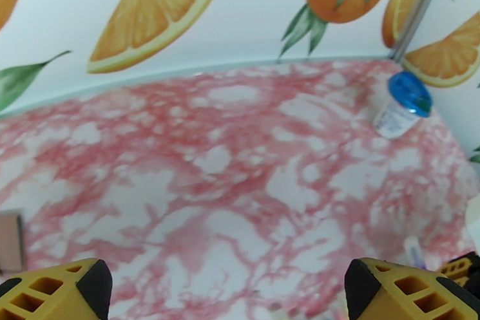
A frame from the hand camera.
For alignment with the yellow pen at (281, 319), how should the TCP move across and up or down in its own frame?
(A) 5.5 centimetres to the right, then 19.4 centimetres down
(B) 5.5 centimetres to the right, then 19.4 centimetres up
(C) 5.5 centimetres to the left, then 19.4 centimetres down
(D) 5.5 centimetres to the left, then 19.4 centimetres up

A

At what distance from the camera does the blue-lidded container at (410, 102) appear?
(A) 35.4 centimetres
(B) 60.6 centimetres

A

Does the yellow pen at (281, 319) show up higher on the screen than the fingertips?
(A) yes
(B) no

B

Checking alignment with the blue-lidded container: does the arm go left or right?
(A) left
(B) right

B

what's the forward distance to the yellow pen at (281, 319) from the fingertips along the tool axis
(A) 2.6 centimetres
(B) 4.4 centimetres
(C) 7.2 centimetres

C

